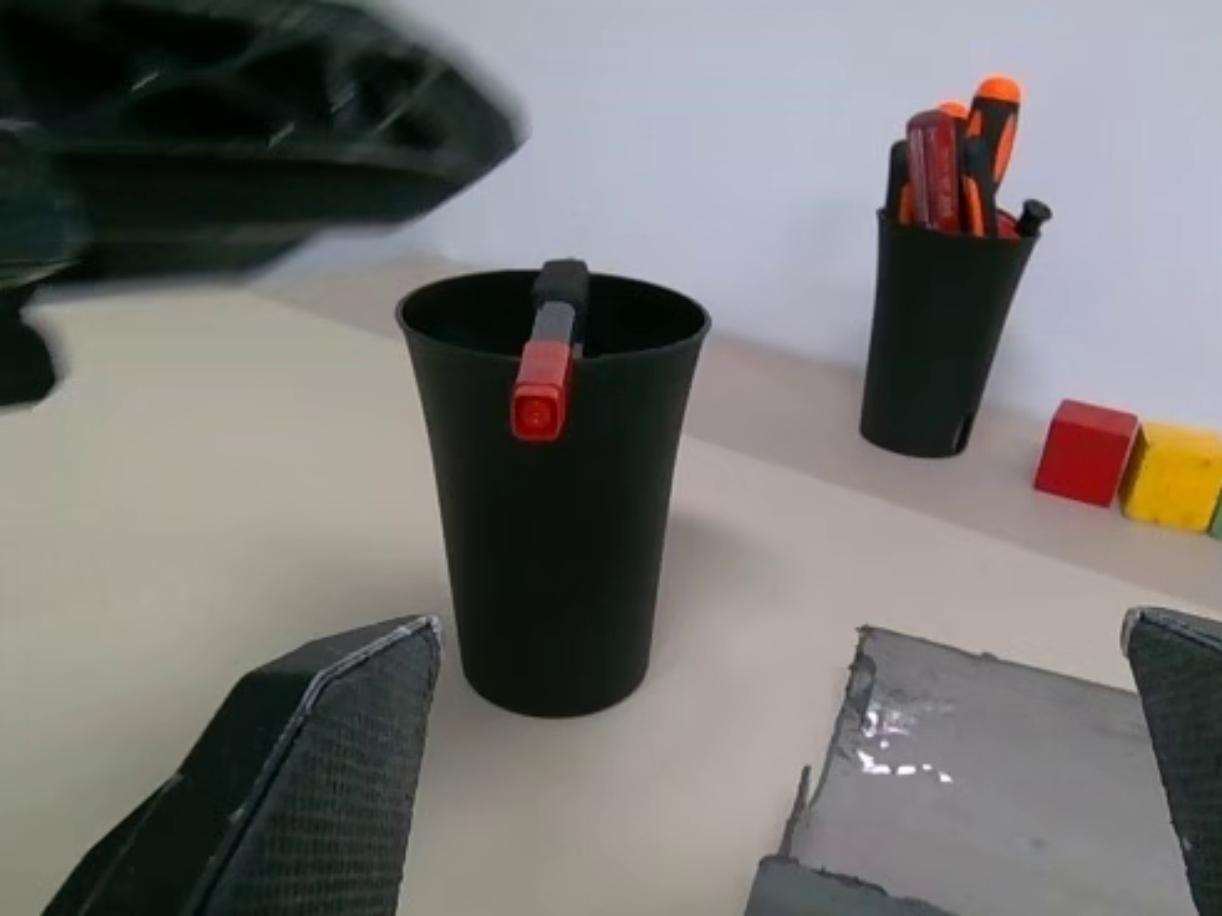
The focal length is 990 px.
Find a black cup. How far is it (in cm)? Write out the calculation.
Location: (922, 399)
Edges: (919, 457), (955, 238)
Apparent size = √((955 - 919)² + (457 - 238)²) = 222 px
Physical size ≈ 11.0 cm
Depth = focal length · physical size / apparent size = 990 · 11.0 / 222 = 49.1 cm
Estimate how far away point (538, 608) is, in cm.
26.7
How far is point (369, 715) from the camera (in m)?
0.083
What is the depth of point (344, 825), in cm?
7.7
